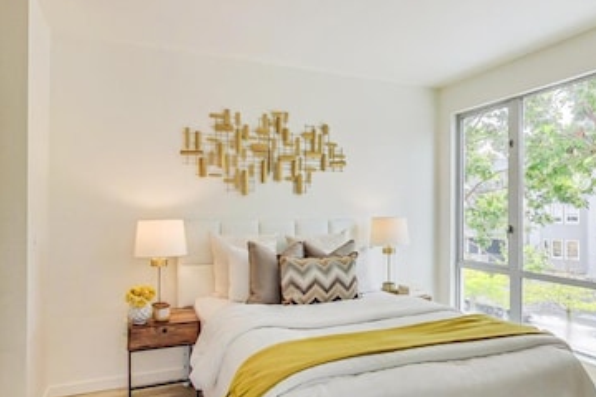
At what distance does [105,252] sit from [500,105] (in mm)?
3669

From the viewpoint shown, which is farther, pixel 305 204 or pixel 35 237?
pixel 305 204

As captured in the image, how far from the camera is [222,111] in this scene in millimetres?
3659

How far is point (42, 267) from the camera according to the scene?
2898mm

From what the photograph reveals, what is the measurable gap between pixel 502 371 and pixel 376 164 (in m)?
2.79

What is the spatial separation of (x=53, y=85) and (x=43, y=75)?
0.19 metres

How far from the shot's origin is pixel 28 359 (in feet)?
7.84

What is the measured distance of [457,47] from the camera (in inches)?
139

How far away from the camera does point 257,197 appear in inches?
147

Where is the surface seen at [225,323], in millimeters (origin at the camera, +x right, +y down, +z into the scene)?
(-419, 739, 2411)

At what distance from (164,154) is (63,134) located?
2.33 feet

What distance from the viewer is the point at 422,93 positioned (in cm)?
461

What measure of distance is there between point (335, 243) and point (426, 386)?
1.85 meters

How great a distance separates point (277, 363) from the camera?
170cm

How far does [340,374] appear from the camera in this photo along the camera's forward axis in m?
1.60

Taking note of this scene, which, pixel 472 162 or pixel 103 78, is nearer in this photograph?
pixel 103 78

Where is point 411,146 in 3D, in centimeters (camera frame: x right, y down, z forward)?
(118, -51, 449)

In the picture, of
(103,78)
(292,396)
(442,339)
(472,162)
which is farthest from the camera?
(472,162)

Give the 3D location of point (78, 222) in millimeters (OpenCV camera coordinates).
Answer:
(-1625, 195, 3162)

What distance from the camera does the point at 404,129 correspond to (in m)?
4.47

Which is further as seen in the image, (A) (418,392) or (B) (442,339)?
(B) (442,339)

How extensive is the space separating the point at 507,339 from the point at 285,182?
2341 millimetres

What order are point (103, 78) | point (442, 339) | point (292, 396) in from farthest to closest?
point (103, 78), point (442, 339), point (292, 396)
